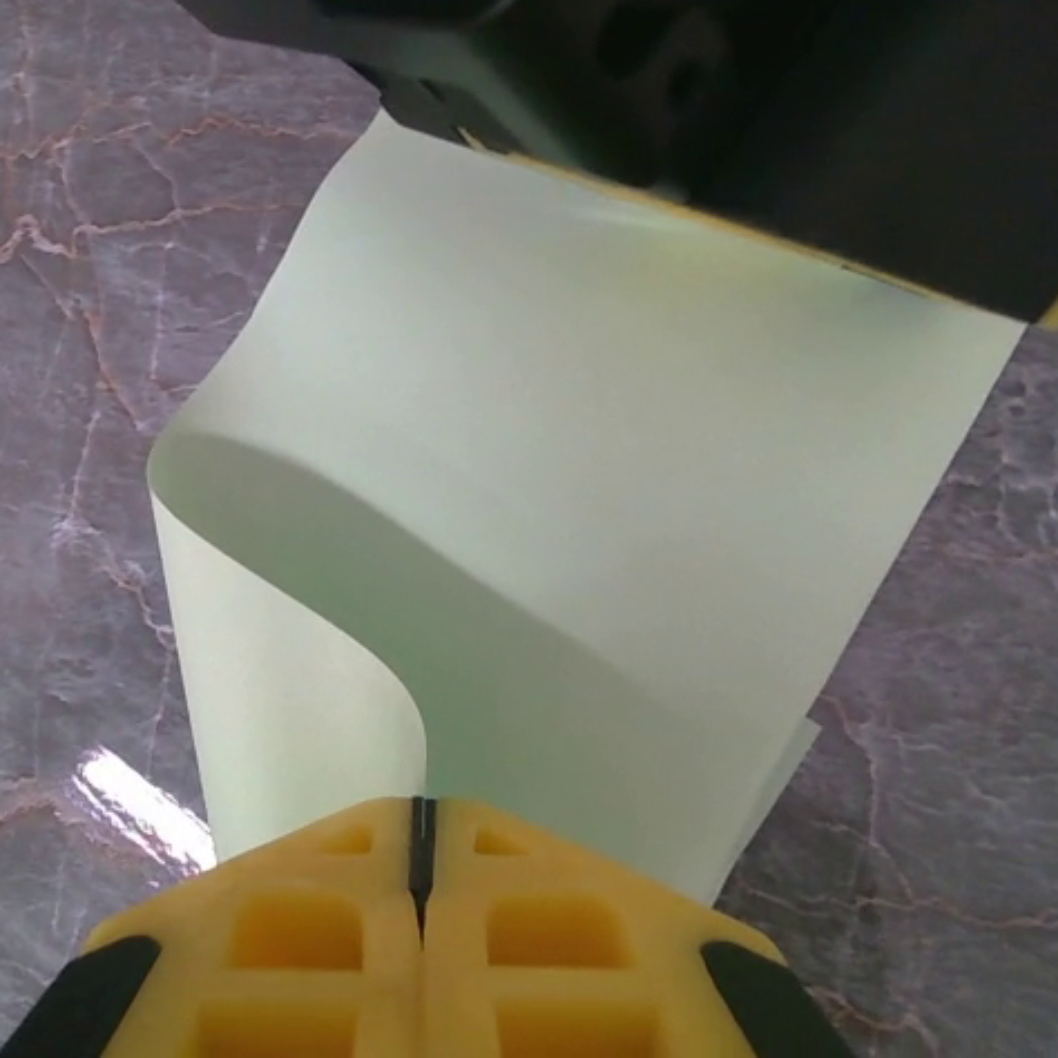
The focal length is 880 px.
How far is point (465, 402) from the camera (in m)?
0.12
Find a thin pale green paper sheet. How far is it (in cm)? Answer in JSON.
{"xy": [552, 465], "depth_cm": 12.0}
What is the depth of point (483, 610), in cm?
12.0
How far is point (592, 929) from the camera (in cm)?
7.1
